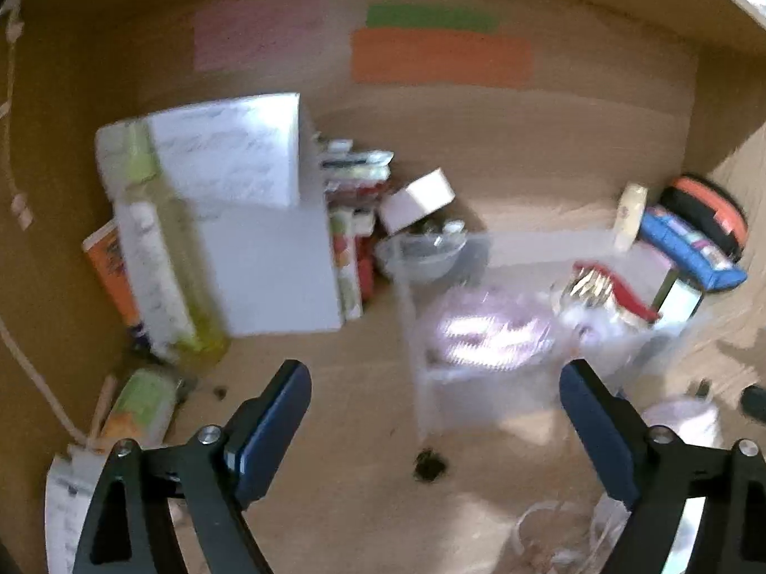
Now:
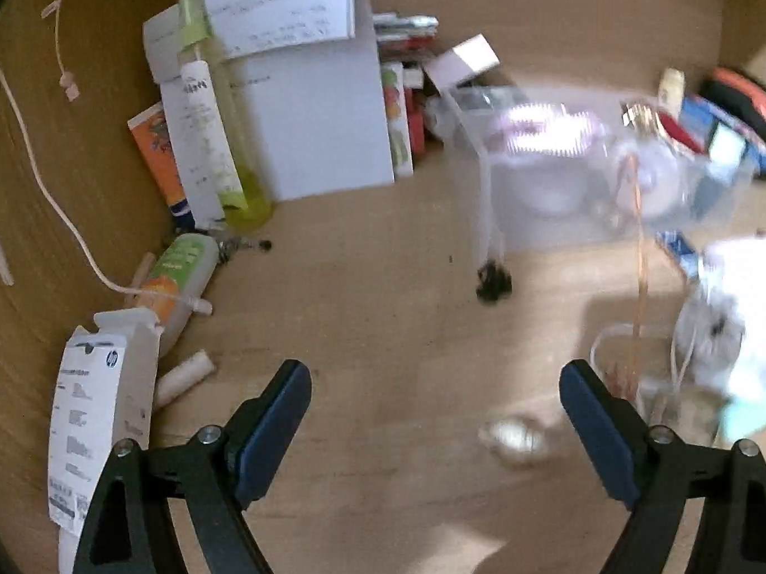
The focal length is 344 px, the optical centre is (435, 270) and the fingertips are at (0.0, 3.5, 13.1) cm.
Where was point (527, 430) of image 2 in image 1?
out of view
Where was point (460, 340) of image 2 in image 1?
[398, 517]
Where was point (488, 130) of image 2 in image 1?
[428, 339]
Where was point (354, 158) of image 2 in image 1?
[303, 303]
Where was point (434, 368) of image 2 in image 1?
[373, 541]
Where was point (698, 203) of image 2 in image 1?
[644, 357]
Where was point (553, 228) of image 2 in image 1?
[492, 400]
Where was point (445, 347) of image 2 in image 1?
[383, 522]
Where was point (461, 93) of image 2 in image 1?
[411, 241]
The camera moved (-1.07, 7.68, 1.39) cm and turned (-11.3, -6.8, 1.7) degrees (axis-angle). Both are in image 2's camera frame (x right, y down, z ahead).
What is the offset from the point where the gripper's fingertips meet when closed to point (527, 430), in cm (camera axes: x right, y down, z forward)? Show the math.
In image 1: out of view, so can't triangulate
Depth ≈ 14.0 cm
Right of the camera ≈ 4.2 cm
Down from the camera ≈ 7.2 cm
From the fingertips = (right, down, depth) - fingertips = (4.2, 7.2, 14.0) - (0.0, 3.5, 13.1) = (4.2, 3.7, 0.9) cm
Between the fingers? no
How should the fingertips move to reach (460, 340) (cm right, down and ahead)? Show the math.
In image 1: (398, 517)
Lens distortion: too large to triangulate
Depth ≈ 18.2 cm
Right of the camera = (x - centre x) × depth / focal length = (460 - 435) × 18.2 / 344 = 1.3 cm
Down from the camera = (y - centre y) × depth / focal length = (340 - 270) × 18.2 / 344 = 3.7 cm
From the fingertips = (right, down, depth) - fingertips = (1.3, 3.7, 18.2) - (0.0, 3.5, 13.1) = (1.3, 0.2, 5.1) cm
Between the fingers? no
